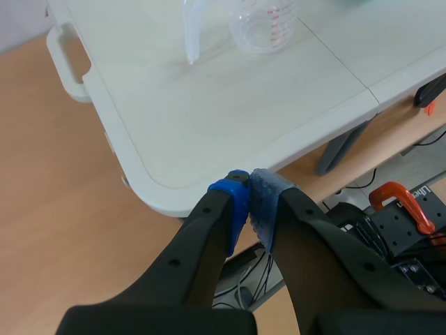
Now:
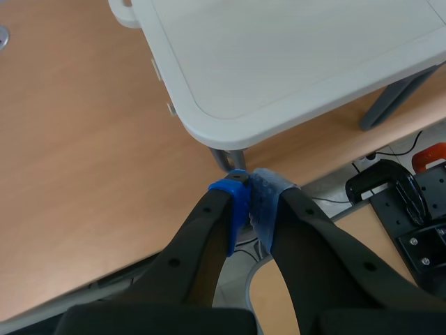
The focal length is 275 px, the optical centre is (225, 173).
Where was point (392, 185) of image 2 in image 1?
[353, 227]
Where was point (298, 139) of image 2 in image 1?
hidden
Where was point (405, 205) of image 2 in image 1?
[368, 245]
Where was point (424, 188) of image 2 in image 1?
[382, 227]
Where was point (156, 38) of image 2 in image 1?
[107, 113]
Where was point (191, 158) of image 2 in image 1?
[156, 217]
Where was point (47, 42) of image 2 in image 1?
[4, 111]
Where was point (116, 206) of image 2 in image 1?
[78, 277]
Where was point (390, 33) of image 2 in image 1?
[322, 97]
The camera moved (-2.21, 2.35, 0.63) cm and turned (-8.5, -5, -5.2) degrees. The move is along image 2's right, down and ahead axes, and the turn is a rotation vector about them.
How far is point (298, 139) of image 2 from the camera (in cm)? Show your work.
In image 1: hidden, so can't triangulate
Depth by eye ≈ 49.1 cm
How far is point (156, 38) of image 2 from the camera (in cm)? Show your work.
In image 1: (107, 113)
Lens distortion: small
Corrected for the turn = (107, 113) rotated by (8.5, 5, 5.2) degrees = (137, 62)
Parallax in y = 62 − 38 = 24 px
Pixels from centre = 62 − 173 = -111 px
Depth = (focal length × move down − pixels from centre × move ahead) ÷ parallax = (275 × 2.35 − (-111) × 0.63) ÷ 24 = (646.25 − (-69.93)) ÷ 24 = 716.18 ÷ 24 = 29.8 cm
